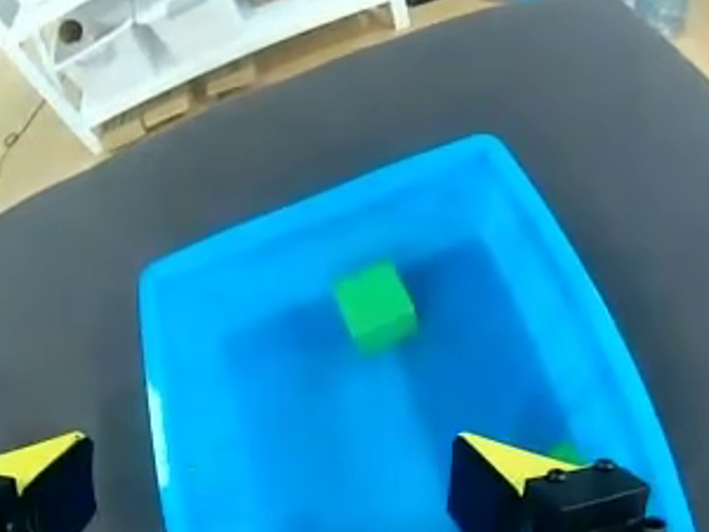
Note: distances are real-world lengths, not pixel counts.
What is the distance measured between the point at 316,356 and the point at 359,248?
0.189ft

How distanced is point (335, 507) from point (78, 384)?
0.592ft

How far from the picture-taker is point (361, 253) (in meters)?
0.23

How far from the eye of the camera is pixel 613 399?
0.504 feet

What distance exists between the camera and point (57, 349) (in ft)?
0.94

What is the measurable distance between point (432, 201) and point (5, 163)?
2.05 metres

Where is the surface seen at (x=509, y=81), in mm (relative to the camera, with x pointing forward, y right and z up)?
(314, 109, 125)

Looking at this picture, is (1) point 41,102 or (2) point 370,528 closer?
(2) point 370,528

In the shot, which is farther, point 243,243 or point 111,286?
point 111,286

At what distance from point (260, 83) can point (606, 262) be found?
4.600 feet

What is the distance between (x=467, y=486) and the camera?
3.88 inches

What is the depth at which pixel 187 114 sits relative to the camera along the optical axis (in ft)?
4.83

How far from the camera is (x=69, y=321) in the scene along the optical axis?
297mm

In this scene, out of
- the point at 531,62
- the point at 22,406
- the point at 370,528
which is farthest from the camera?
the point at 531,62

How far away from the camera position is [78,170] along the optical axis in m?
1.47

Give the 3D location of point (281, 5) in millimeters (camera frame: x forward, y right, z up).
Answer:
(1402, -209, 819)

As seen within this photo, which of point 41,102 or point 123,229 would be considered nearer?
point 123,229

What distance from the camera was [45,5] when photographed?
3.423 feet

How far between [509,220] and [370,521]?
0.14 meters

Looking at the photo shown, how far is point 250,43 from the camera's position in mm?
1356

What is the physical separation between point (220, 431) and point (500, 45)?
317 millimetres

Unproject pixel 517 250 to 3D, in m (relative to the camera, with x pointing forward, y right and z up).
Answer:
(0.212, 0.072, 0.007)

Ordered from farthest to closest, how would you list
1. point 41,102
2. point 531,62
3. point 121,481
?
point 41,102 → point 531,62 → point 121,481
